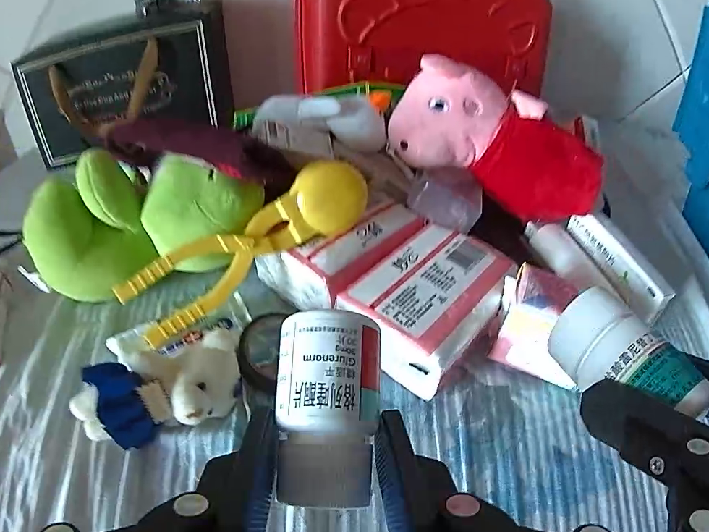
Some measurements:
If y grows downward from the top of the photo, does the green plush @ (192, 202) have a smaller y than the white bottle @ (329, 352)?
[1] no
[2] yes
2
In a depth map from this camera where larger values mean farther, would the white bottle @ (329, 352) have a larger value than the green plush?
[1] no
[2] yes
1
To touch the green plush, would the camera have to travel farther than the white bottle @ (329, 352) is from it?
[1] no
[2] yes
2
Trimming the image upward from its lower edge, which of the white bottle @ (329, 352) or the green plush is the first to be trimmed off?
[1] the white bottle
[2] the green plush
1
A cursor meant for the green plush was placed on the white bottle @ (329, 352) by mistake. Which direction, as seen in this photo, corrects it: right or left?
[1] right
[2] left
2
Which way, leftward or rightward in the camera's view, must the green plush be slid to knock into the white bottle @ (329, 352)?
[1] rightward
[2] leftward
1
